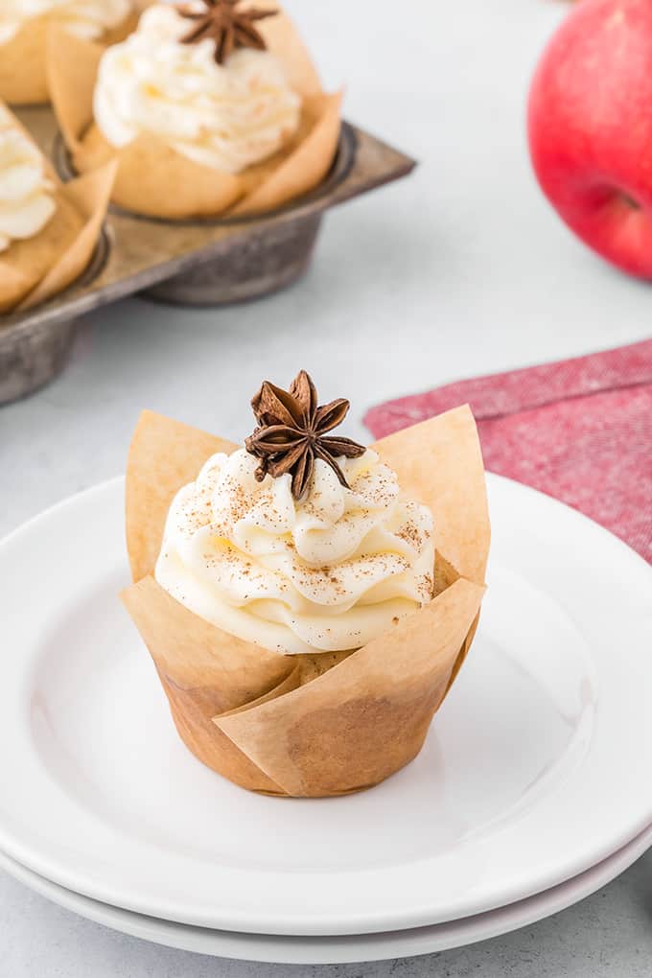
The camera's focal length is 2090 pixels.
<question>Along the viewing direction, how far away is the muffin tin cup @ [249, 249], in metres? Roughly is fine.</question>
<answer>0.65</answer>
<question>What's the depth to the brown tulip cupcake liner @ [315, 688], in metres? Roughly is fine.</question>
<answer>0.41</answer>
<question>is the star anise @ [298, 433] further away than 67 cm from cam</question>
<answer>no</answer>
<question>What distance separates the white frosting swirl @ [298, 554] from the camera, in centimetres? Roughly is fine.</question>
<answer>42</answer>
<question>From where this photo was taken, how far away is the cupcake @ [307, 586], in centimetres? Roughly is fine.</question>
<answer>42</answer>
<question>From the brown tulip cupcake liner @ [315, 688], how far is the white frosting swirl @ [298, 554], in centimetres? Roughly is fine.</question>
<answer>3</answer>
